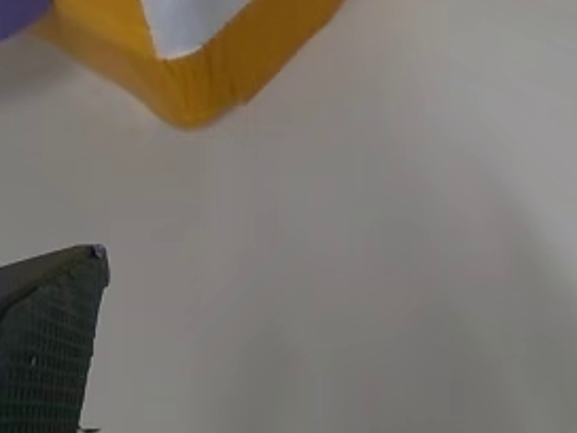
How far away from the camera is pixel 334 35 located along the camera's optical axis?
0.831 feet

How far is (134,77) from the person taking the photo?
9.59 inches

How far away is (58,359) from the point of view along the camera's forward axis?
0.283 feet

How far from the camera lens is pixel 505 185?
8.42 inches

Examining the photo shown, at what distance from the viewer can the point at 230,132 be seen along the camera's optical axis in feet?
0.789

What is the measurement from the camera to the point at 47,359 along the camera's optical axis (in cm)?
8.3

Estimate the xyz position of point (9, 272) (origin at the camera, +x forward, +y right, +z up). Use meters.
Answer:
(0.087, -0.029, -0.006)

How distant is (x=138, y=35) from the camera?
0.221m

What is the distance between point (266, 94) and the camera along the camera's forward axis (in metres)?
0.245

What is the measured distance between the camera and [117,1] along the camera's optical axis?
0.215 m
